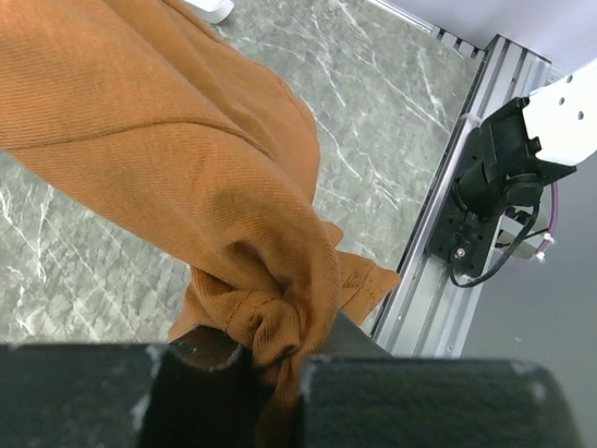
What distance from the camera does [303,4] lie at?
59.1 centimetres

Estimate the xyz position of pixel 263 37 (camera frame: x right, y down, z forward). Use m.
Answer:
(-0.046, -0.244, 0.557)

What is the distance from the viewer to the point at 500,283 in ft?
1.601

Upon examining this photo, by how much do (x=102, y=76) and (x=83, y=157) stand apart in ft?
0.053

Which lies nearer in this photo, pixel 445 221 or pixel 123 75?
pixel 123 75

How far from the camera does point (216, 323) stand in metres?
0.089

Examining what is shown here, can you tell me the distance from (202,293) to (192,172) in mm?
28

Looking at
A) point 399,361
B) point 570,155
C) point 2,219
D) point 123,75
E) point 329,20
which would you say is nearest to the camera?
point 399,361

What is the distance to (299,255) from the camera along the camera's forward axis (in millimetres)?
87

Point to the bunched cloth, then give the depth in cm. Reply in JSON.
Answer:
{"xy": [179, 142], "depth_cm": 8.3}

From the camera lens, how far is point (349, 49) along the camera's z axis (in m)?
0.576

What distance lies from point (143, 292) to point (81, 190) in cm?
35.3

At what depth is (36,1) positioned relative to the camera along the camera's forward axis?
0.077 meters

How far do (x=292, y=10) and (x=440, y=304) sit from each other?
1.423 ft

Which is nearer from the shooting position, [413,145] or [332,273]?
[332,273]

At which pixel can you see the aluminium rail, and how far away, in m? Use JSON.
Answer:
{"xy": [430, 303], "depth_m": 0.464}

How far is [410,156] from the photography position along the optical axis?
53.1 centimetres

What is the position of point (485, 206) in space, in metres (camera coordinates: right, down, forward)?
(0.210, -0.020, 0.472)

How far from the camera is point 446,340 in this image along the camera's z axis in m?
0.452
